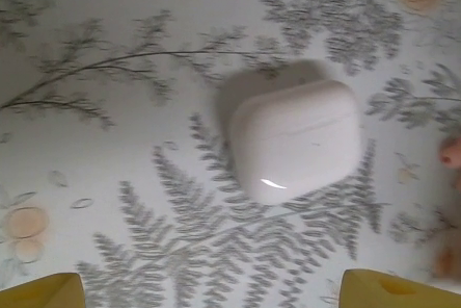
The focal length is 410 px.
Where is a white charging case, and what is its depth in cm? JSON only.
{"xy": [294, 140], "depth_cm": 15.4}
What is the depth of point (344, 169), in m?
0.169
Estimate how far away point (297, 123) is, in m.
0.154
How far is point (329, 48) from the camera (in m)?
0.183
